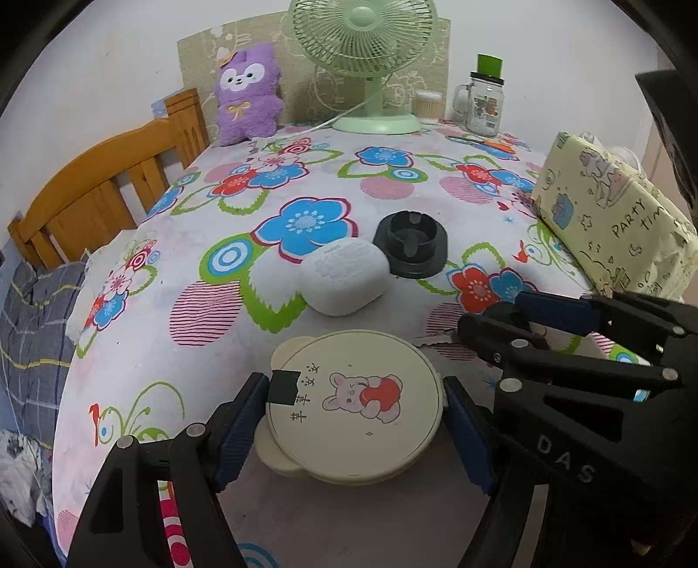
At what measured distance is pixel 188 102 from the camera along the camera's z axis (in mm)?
354

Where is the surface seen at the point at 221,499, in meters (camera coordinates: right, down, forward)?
(-0.059, 0.087, 0.087)

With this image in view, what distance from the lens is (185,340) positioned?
0.464 ft

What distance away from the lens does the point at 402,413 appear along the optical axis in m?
0.096

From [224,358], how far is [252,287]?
5.2 centimetres

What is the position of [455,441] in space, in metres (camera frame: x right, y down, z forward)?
(0.040, 0.053, 0.089)

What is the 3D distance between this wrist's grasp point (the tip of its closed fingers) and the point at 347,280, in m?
0.049

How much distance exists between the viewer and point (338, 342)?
0.125m

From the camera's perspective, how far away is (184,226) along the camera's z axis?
22.6 cm

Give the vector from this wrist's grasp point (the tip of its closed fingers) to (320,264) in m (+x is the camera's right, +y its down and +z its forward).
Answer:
(-0.018, -0.058, 0.018)

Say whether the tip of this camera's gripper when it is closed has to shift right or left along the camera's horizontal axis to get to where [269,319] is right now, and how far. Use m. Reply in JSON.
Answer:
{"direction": "left", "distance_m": 0.048}

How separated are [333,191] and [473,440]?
23.9 cm

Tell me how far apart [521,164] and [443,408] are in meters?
0.432

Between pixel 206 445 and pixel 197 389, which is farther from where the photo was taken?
pixel 197 389

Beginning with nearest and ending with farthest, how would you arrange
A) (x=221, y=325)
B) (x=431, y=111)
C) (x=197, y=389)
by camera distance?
(x=197, y=389)
(x=221, y=325)
(x=431, y=111)

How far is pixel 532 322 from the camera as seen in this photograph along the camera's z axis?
14.1 cm

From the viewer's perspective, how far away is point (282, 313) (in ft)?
0.501

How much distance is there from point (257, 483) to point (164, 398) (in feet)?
0.238

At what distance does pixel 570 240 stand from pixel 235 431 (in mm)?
278

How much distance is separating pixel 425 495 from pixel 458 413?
0.041 metres

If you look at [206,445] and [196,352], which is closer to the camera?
[206,445]

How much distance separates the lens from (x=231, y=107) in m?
0.354

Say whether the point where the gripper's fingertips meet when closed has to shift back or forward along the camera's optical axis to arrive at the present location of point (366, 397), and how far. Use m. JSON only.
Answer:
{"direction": "back", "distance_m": 0.028}

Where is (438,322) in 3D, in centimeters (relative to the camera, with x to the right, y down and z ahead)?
(4.9, 1.0, 14.5)

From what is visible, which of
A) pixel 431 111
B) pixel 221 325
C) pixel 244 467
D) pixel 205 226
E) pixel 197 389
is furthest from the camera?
pixel 431 111

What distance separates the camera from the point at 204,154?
395 millimetres

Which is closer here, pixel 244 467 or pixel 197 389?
pixel 244 467
